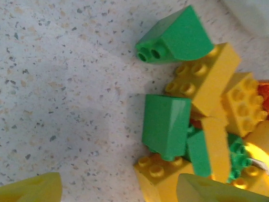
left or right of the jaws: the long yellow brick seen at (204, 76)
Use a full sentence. To center on the long yellow brick seen at (204, 76), the arm must translate right.
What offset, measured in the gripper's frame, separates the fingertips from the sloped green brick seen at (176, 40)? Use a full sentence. The three-part move needed to put the fingertips on the sloped green brick seen at (176, 40) is 1.3 inches right, 2.4 inches up and 1.9 inches forward.
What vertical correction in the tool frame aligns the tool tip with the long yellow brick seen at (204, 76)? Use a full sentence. Relative to where the jaws point in the wrist view, the long yellow brick seen at (204, 76) is 1.6 inches up.
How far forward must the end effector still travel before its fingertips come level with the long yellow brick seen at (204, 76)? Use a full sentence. Along the gripper's pointing direction, the long yellow brick seen at (204, 76) lies ahead of the fingertips by 2.1 inches.
